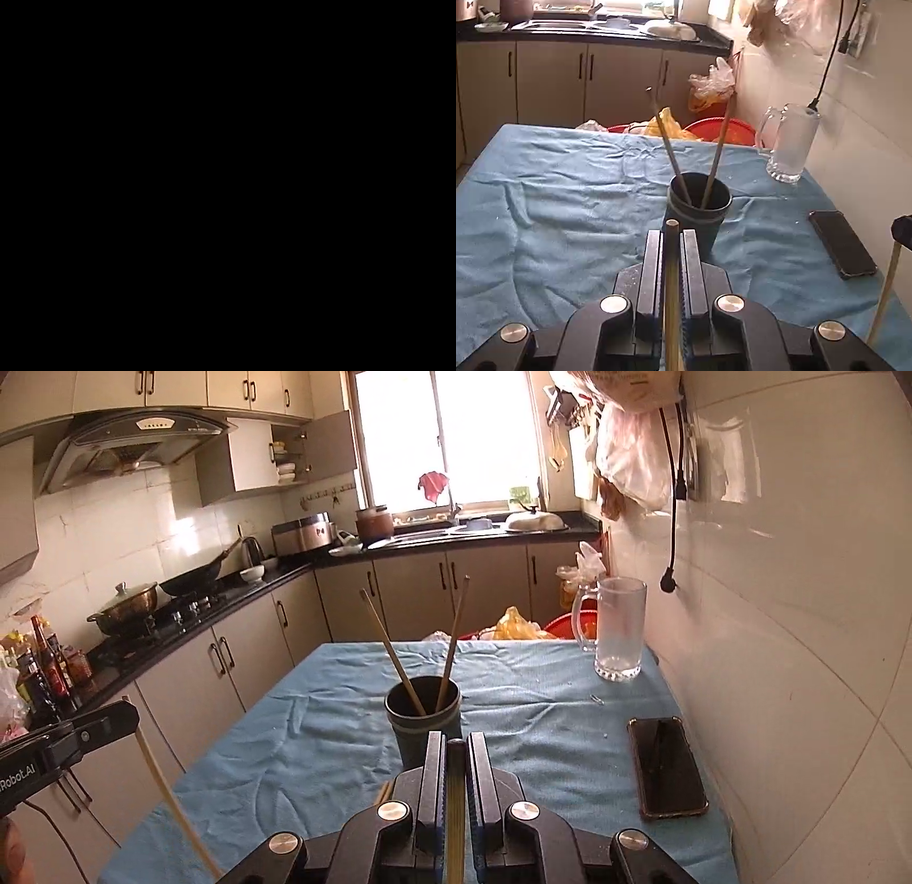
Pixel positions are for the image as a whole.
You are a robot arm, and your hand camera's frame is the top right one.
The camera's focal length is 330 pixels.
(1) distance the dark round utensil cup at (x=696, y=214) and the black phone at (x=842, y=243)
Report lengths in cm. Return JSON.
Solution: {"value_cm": 30.4}
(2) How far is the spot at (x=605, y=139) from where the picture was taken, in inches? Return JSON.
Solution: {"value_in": 27.0}
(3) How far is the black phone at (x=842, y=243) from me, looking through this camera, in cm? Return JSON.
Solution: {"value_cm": 51.9}
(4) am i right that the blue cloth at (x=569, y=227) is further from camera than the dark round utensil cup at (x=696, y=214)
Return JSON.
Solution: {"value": true}
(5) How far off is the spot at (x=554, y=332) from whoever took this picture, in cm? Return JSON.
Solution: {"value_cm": 6.9}
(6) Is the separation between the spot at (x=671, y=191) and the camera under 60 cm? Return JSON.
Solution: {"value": true}
